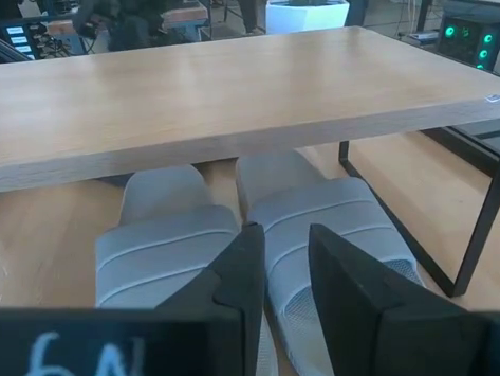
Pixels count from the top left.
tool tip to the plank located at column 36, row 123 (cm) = 13.7
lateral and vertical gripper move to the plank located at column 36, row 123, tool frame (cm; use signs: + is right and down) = -11.5, -2.8
